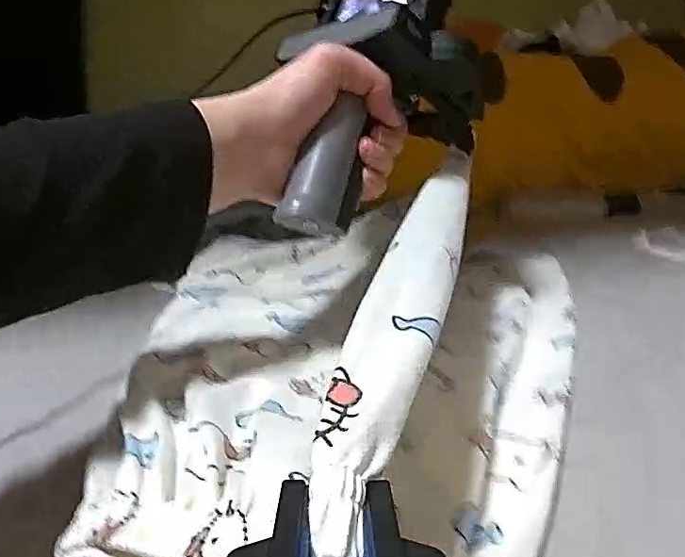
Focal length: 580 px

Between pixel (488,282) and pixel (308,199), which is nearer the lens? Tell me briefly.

Going with pixel (308,199).

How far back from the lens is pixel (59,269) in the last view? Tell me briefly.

0.197 metres from the camera.

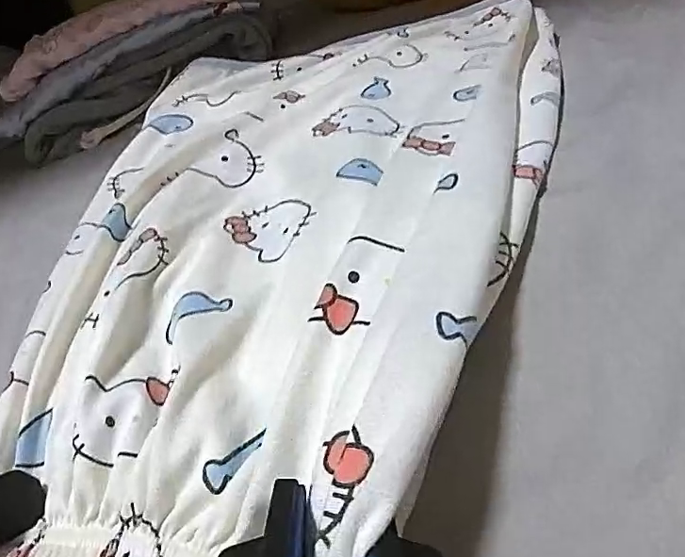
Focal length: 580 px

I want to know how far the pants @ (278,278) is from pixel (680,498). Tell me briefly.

Looks like 0.136 metres.

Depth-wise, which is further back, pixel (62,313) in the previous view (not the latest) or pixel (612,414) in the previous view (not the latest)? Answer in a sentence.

That's pixel (62,313) in the previous view (not the latest).

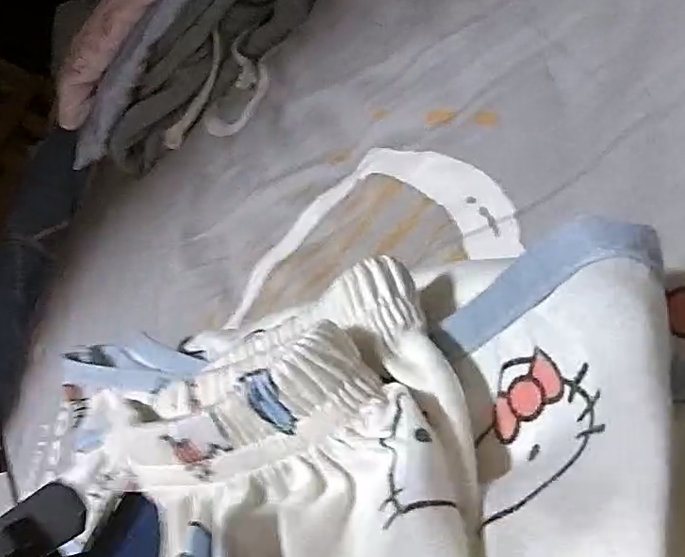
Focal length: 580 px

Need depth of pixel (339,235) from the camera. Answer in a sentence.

I'd say 0.206 metres.

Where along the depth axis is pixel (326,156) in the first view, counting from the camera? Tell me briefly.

Roughly 0.270 metres.

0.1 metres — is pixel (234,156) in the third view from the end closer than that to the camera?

no

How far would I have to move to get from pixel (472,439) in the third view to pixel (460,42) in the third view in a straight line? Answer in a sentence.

It comes to 0.159 metres.

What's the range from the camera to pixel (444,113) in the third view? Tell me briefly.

Looks like 0.187 metres.

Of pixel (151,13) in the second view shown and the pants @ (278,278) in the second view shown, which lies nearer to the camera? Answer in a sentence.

The pants @ (278,278) in the second view shown is closest.

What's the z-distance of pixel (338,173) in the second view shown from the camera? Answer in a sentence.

I'd estimate 0.232 metres.

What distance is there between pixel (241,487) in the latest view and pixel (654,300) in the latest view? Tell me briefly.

Looks like 0.091 metres.

